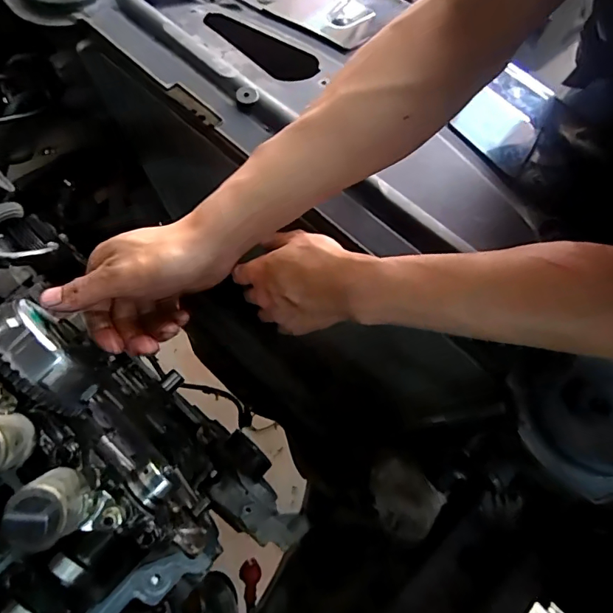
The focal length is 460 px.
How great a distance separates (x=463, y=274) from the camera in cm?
35.3

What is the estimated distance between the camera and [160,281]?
0.311 meters

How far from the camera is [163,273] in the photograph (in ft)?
1.015

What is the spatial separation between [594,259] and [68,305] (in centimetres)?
37.5

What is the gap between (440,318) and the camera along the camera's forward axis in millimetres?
363

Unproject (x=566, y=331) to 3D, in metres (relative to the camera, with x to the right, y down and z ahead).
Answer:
(0.183, 0.017, 0.342)

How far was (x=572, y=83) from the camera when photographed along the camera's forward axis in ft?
1.955

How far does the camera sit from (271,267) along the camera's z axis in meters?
0.407

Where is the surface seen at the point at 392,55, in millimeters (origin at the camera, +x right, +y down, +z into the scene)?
(60, -178, 322)

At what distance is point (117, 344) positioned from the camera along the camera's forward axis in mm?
330

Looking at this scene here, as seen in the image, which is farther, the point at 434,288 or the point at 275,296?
the point at 275,296

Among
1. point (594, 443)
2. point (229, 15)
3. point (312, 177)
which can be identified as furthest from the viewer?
point (229, 15)

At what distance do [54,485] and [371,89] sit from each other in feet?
1.054

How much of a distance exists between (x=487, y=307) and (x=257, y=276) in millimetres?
192

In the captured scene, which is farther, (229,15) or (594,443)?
(229,15)

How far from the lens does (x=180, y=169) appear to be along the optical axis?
700mm

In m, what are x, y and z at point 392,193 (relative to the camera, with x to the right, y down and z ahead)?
(0.078, -0.105, 0.428)

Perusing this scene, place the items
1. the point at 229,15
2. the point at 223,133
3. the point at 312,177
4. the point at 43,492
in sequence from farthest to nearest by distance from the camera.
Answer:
the point at 229,15 → the point at 223,133 → the point at 312,177 → the point at 43,492

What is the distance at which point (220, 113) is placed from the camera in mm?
450

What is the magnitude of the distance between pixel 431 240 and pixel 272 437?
941mm

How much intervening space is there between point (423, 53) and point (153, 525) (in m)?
0.365

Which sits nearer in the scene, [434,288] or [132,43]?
[434,288]
